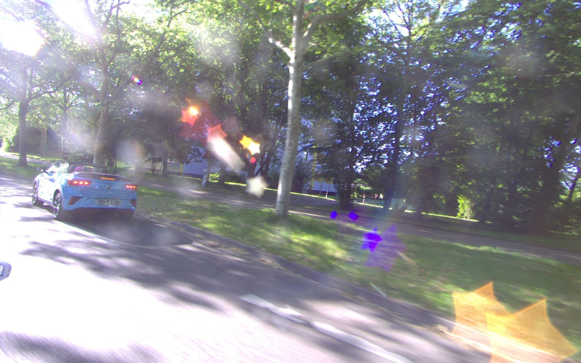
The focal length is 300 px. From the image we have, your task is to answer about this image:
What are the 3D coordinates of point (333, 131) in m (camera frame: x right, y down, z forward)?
(2.76, -3.69, 19.72)

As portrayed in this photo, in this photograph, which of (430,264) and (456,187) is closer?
(430,264)

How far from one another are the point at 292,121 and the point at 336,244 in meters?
4.11

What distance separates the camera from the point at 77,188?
7.06m

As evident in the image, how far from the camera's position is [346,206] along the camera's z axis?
18.9m

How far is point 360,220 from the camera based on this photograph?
47.5 ft

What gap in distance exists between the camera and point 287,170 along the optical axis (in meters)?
9.94

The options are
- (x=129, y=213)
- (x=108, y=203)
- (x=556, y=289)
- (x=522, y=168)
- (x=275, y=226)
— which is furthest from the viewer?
(x=522, y=168)

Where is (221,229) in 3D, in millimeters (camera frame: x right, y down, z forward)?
(-1939, 1054, 8291)

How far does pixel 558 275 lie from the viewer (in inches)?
278

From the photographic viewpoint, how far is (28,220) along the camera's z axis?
22.8 ft

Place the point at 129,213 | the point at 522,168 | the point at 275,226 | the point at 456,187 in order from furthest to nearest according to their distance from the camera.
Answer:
the point at 522,168, the point at 456,187, the point at 275,226, the point at 129,213

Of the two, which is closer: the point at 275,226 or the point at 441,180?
the point at 275,226

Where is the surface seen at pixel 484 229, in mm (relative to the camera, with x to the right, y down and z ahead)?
(10717, 2126, 16648)

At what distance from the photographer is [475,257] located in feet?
27.1

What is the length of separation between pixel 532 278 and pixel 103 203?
32.7 feet

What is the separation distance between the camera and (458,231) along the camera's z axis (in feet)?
44.9

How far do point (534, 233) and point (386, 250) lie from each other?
12230 millimetres

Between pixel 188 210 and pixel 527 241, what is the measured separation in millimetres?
14124

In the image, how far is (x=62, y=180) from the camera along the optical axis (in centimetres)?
742

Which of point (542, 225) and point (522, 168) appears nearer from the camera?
point (542, 225)

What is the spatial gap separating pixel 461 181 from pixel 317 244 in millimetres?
11702

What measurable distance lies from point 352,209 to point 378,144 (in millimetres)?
5235
